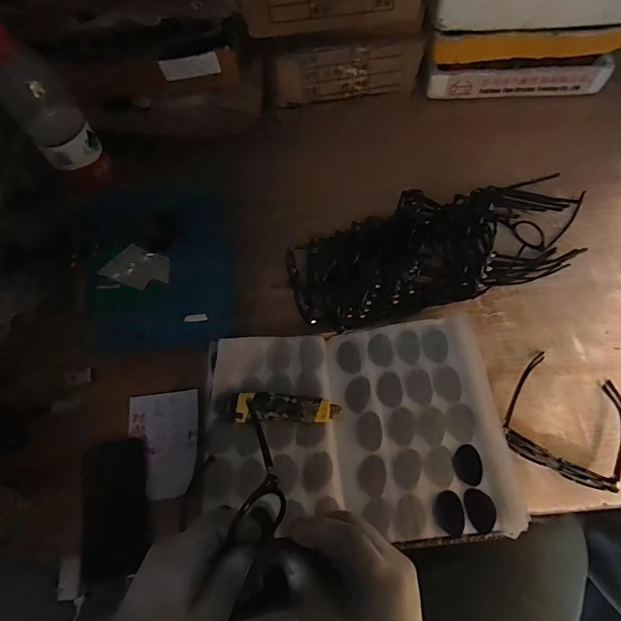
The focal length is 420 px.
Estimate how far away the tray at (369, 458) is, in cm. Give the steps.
Edge pixels: (204, 445), (507, 445)
Real span parallel to the image plane ≈ 39.2 cm
Apparent span = 507 - 204 = 303 px
Depth = focal length · real span / apparent span = 420 · 39.2 / 303 = 54.3 cm
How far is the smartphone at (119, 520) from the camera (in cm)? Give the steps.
Edge pixels: (114, 439), (114, 580)
Real span parallel to the image plane ≈ 19.2 cm
Apparent span = 580 - 439 = 141 px
Depth = focal length · real span / apparent span = 420 · 19.2 / 141 = 57.2 cm
